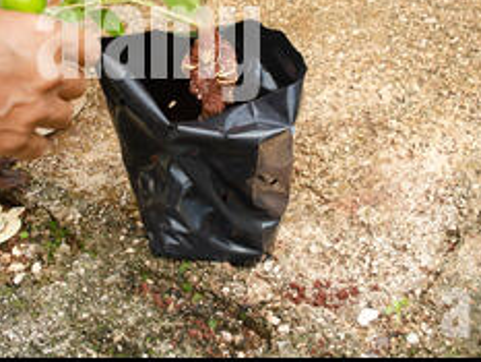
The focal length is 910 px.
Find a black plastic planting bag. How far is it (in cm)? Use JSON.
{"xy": [209, 154], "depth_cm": 66.6}
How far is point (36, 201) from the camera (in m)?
0.809
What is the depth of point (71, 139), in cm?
87.8
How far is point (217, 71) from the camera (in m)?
0.683
